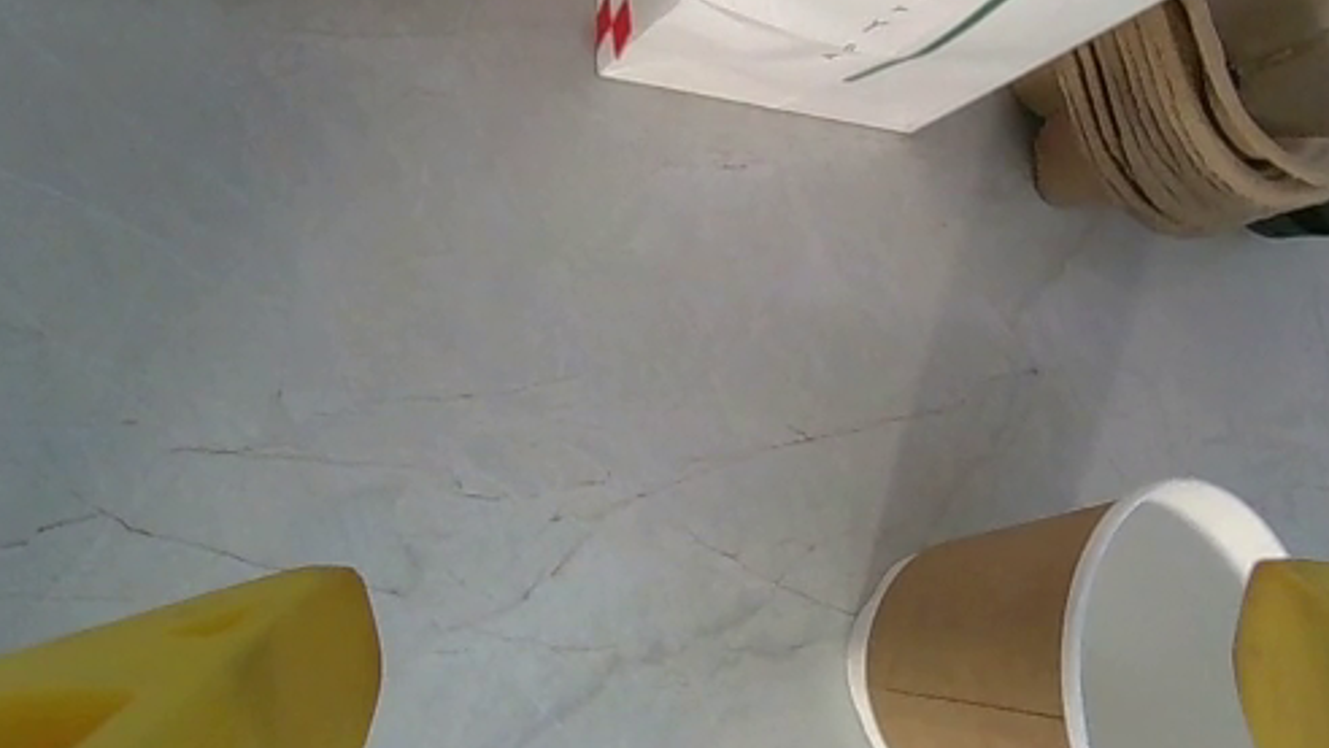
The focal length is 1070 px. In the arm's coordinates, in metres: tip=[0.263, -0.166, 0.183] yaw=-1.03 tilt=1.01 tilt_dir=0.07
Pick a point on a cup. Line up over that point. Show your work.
Cup: at (1041, 681)
Going straight down, the gripper lands at: (330, 646)
Error right in the picture ~ 0.118 m
Error up in the picture ~ -0.008 m
Picture right, in the arm's axes = (cos(yaw), sin(yaw)) = (cos(-1.03), sin(-1.03)) = (0.515, -0.857)
Picture up, in the arm's axes = (-sin(yaw), cos(yaw)) = (0.857, 0.515)
Move = error right * picture right + error up * picture up = 0.118 * (0.515, -0.857) + (-0.008) * (0.857, 0.515) = (0.054, -0.105) m
Target = tip + move = (0.263, -0.166) + (0.054, -0.105) = (0.317, -0.271) m
Distance to move = sqrt(0.054**2 + (-0.105)**2) = 0.118 m
Lined up to begin with (within 0.02 m)? 0.118 >= 0.02, so no
